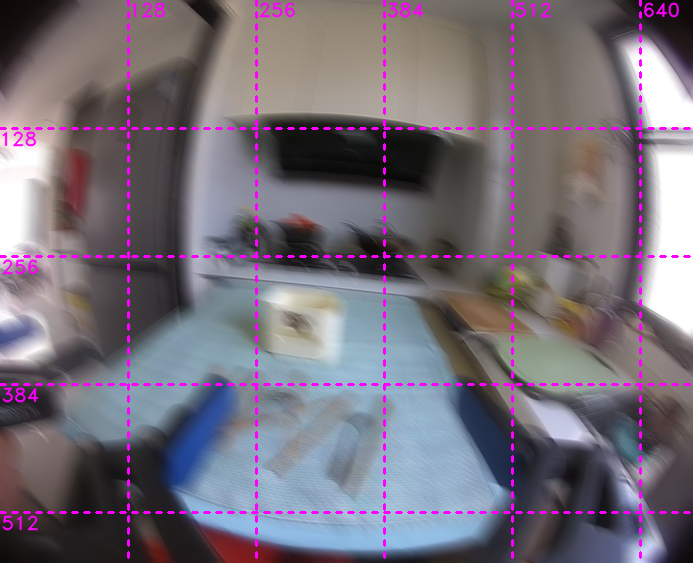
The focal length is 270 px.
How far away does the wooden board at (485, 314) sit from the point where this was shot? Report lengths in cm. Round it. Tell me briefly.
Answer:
75 centimetres, roughly.
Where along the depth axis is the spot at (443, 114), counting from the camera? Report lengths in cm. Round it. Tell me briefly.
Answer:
Looks like 97 centimetres.
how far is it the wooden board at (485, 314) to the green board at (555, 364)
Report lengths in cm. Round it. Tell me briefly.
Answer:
~30 centimetres
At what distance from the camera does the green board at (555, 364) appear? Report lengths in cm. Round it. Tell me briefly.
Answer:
About 47 centimetres from the camera.
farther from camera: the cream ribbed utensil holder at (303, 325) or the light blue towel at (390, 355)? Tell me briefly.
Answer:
The light blue towel is further away.
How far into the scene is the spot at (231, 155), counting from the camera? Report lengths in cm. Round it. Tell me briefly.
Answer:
Estimated at 115 centimetres.
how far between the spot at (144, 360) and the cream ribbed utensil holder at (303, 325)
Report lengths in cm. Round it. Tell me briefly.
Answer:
Somewhere around 39 centimetres.
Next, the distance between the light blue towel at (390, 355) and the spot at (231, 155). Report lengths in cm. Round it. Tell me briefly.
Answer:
approx 124 centimetres
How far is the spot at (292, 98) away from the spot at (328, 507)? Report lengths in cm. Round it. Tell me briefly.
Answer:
Roughly 144 centimetres in a straight line.
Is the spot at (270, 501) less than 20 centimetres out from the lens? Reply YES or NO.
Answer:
NO.
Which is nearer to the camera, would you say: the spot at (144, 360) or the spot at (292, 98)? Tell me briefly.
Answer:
Should be the spot at (144, 360).
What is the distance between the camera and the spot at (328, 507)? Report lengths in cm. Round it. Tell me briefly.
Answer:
About 25 centimetres.
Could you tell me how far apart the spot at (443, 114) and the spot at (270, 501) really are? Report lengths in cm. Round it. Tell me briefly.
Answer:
roughly 146 centimetres
